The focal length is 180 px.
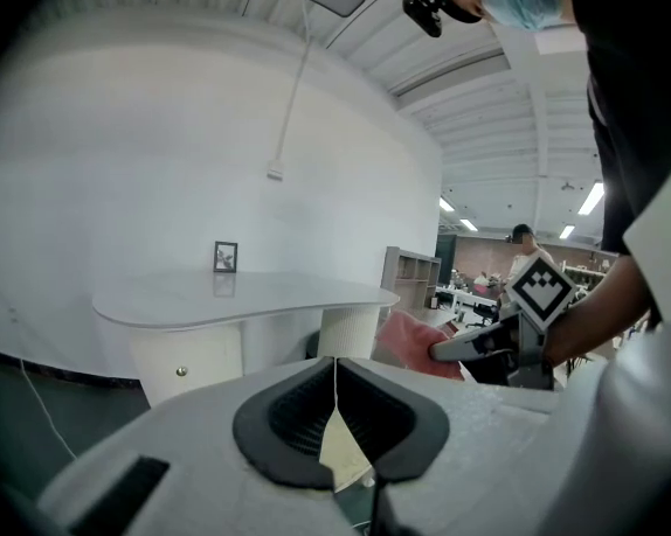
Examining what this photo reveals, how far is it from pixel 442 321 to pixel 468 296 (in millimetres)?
2433

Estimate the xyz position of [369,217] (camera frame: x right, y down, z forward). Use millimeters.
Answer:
(269, -394, 1336)

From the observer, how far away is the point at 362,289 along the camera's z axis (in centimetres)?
91.6

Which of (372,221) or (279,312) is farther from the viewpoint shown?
(372,221)

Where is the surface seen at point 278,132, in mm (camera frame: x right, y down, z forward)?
(-327, -789, 852)

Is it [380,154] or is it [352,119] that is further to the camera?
[380,154]

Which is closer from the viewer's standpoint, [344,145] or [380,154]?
[344,145]

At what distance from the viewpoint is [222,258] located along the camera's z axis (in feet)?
2.60

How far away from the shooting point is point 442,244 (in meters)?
2.31

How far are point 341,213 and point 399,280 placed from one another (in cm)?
81.6

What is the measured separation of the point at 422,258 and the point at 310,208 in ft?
4.05

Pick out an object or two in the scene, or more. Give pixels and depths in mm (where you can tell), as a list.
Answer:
- seat (338, 443)
- pink cloth (410, 341): 232 mm

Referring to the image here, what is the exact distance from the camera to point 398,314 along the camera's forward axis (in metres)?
0.25

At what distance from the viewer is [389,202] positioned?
56.90 inches

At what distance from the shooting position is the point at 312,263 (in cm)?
110.9

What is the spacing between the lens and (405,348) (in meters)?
0.23

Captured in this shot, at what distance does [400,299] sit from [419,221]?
0.86 m

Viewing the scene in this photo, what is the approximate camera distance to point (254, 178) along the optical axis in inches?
32.80
